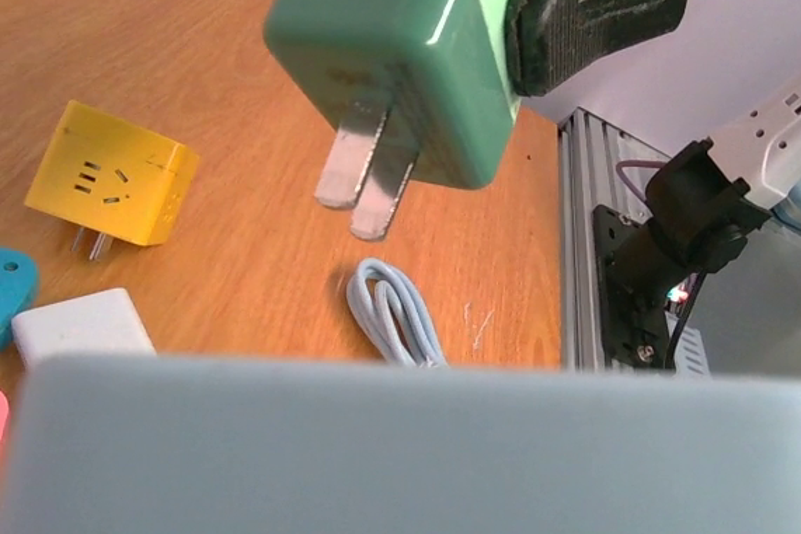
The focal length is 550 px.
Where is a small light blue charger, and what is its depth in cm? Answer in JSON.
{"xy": [20, 261], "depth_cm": 27.8}
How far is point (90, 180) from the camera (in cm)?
27.8
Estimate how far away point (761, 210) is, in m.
0.413
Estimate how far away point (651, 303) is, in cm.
50.6
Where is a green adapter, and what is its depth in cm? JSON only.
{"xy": [385, 23], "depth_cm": 6.6}
